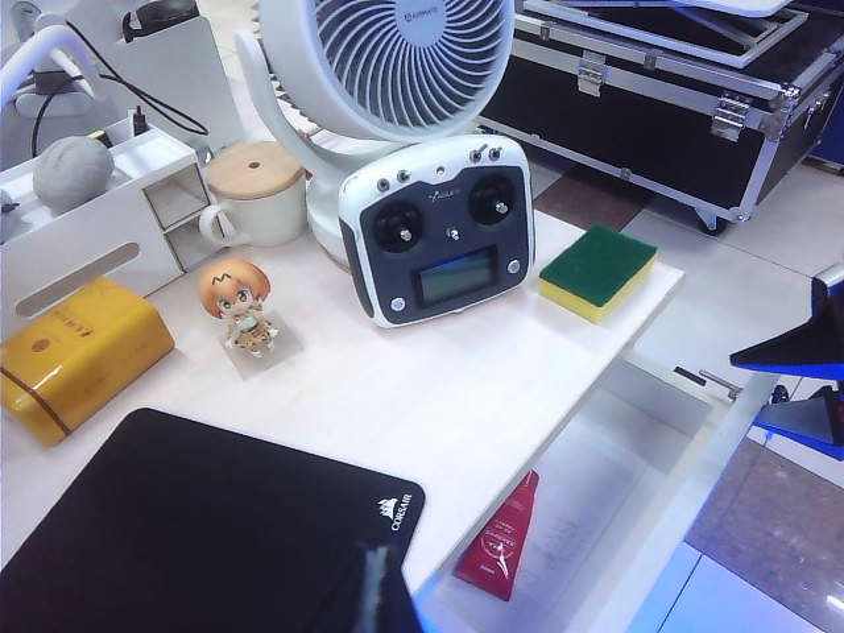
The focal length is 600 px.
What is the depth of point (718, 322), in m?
1.612
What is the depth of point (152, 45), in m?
0.697
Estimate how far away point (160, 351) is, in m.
0.562
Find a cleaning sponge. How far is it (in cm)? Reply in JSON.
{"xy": [602, 267], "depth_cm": 57.9}
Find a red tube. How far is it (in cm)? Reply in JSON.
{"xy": [488, 566], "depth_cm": 55.6}
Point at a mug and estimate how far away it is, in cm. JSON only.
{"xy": [271, 220], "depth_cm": 64.9}
